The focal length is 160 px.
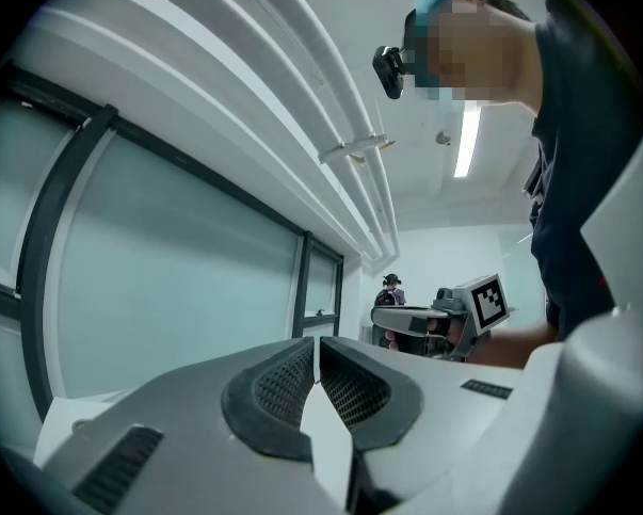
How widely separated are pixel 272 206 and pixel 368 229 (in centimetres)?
145.5

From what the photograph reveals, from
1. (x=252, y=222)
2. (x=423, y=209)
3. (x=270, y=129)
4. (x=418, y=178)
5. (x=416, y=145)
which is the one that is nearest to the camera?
(x=270, y=129)

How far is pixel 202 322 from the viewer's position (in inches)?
30.09

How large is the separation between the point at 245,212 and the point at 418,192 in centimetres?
334.8

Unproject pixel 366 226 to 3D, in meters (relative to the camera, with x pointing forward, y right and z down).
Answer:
(2.134, 0.611, -0.422)

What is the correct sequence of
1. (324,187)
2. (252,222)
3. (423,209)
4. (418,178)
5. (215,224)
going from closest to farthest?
1. (215,224)
2. (252,222)
3. (324,187)
4. (418,178)
5. (423,209)

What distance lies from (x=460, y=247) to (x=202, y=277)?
3608 millimetres

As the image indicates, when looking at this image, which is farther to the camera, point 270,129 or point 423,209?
point 423,209

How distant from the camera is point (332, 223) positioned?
1.53m

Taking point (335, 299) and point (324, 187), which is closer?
point (324, 187)

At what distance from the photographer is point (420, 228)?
9.387 feet

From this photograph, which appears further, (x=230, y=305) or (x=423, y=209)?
(x=423, y=209)

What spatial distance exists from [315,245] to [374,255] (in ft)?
5.30

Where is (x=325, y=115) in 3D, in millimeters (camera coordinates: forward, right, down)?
(686, 28, -748)

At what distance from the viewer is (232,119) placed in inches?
23.67

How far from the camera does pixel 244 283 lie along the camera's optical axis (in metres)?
1.05

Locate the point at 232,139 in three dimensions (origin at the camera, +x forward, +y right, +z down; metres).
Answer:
(0.608, -0.421, -0.573)

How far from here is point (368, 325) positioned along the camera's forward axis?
2462mm

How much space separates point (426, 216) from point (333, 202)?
7.951ft

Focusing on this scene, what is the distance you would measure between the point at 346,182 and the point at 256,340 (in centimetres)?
139.7

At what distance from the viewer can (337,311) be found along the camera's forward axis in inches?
86.65

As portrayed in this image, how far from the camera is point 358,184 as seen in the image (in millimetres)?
1201

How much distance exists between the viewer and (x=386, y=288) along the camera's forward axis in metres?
2.34
